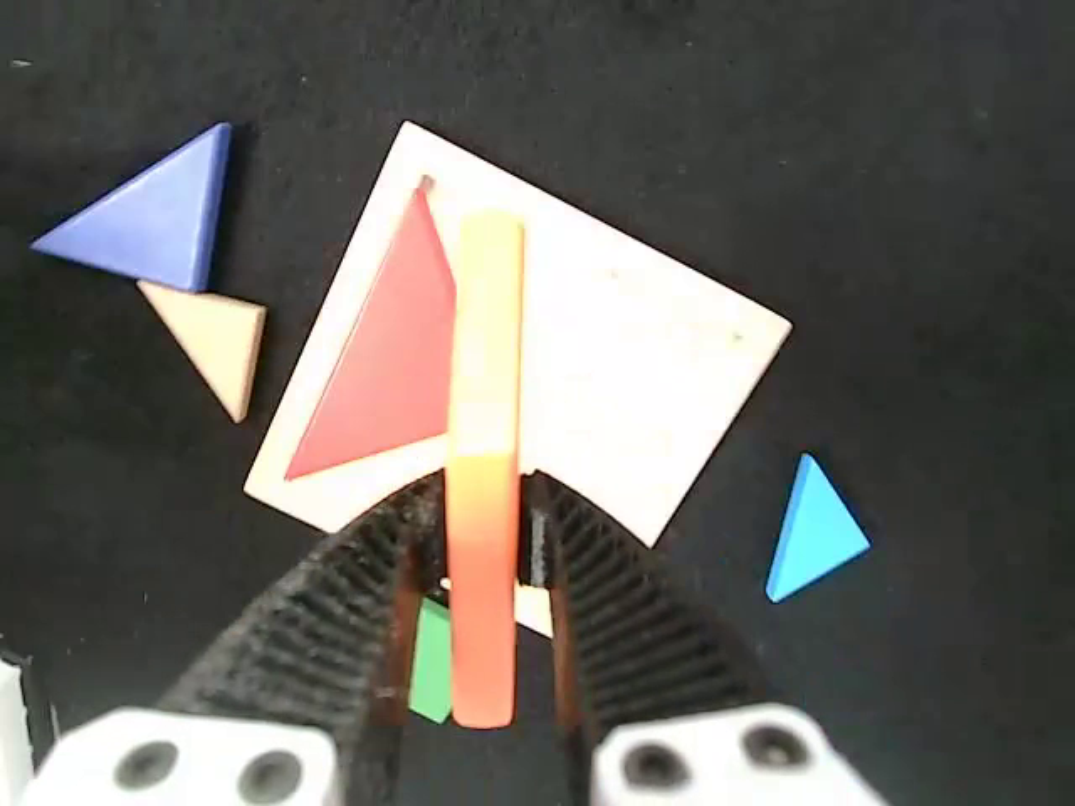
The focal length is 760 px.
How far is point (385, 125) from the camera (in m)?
0.22
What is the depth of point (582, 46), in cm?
21.1
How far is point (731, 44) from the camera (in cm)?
21.0
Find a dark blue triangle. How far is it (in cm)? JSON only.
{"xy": [153, 220], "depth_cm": 21.6}
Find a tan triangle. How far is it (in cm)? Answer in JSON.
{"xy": [215, 341], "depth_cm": 22.6}
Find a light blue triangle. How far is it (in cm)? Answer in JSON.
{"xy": [818, 529], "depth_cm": 23.6}
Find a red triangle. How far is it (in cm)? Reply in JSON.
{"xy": [395, 353], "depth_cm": 22.8}
